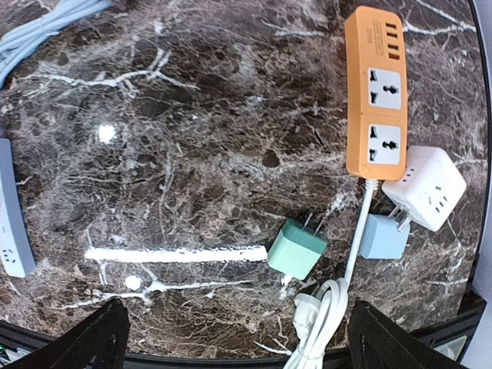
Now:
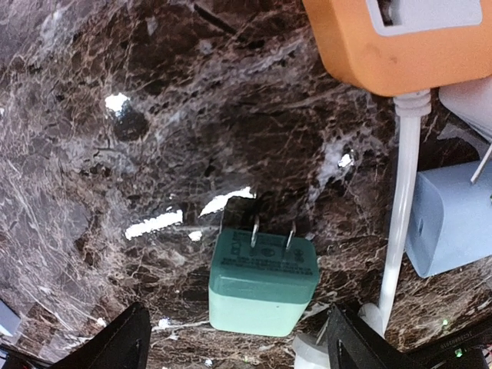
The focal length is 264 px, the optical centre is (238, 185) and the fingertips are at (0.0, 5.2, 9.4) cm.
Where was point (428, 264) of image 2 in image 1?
[368, 253]
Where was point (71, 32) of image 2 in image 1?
[263, 111]
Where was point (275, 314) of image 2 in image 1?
[306, 258]
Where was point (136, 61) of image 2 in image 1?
[286, 139]
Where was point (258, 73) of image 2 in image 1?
[325, 162]
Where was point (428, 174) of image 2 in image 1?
[372, 215]
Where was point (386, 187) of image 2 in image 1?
[354, 218]
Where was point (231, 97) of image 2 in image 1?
[313, 166]
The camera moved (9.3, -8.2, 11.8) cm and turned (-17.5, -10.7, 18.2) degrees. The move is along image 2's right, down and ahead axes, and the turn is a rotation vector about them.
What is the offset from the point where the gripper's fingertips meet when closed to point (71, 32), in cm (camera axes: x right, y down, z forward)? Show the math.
Same point in image 1: (263, 111)
Lens distortion: too large to triangulate
Depth ≈ 7.5 cm
Right of the camera ≈ -6.4 cm
Down from the camera ≈ -5.9 cm
Offset = (right, down, depth) − fingertips = (-6.4, -5.9, 7.5) − (0.0, 5.2, 9.4) = (-6.4, -11.1, -1.9) cm
Is that point where the fingertips would close? no
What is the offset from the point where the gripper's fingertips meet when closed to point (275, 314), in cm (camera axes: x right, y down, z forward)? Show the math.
Same point in image 1: (306, 258)
Lens distortion: noticeable, but triangulation still works here
With the camera's turn undone = (306, 258) rotated by (17.5, 10.7, -18.2) degrees = (367, 145)
Shift in y = 145 − 314 = -169 px
Pixels from centre = 145 − 185 = -40 px
Depth = (focal length × move down − pixels from centre × move ahead) / shift = (264 × (-8.2) − (-40) × 11.8) / (-169) = (-2164.8 − (-472)) / (-169) = -1692.8 / (-169) = 10.0 cm
Right of the camera ≈ 1.5 cm
Down from the camera ≈ 5.4 cm
Offset = (right, down, depth) − fingertips = (1.5, 5.4, 10.0) − (0.0, 5.2, 9.4) = (1.5, 0.2, 0.6) cm
Is that point where the fingertips would close? maybe
